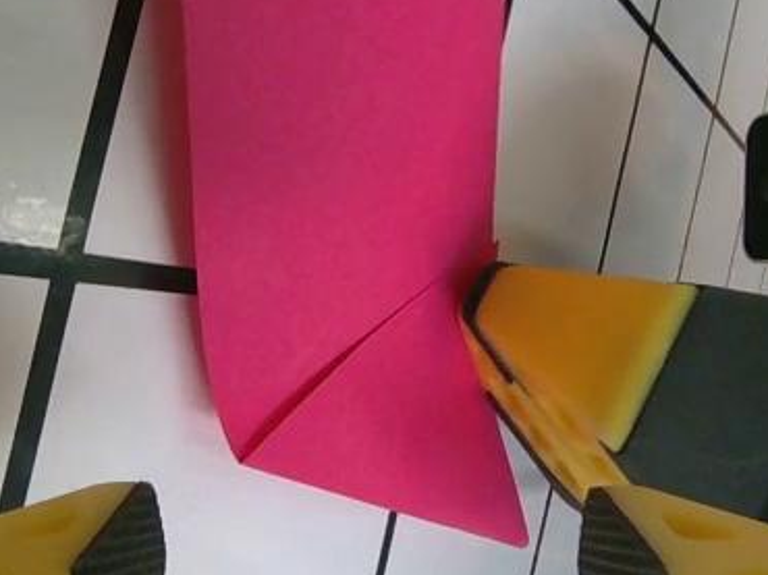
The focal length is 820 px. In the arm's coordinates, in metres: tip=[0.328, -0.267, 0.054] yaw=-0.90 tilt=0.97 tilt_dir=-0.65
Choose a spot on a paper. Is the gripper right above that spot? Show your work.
Paper: pixel (343, 115)
Spot straight below the gripper: (122, 415)
Gap right in the image: about 0.045 m
Gap up in the image: about 0.039 m
Image right, in the arm's axes = (cos(yaw), sin(yaw)) = (cos(-0.90), sin(-0.90)) = (0.622, -0.783)
Image up, in the arm's axes = (-sin(yaw), cos(yaw)) = (0.783, 0.622)
Move = gap right * image right + gap up * image up = 0.045 * (0.622, -0.783) + 0.039 * (0.783, 0.622) = (0.059, -0.011) m
Goal = tip + move = (0.328, -0.267) + (0.059, -0.011) = (0.387, -0.278) m
Length of the move = sqrt(0.059^2 + (-0.011)^2) = 0.060 m
Lined up (within 0.02 m)? 0.060 >= 0.02, so no
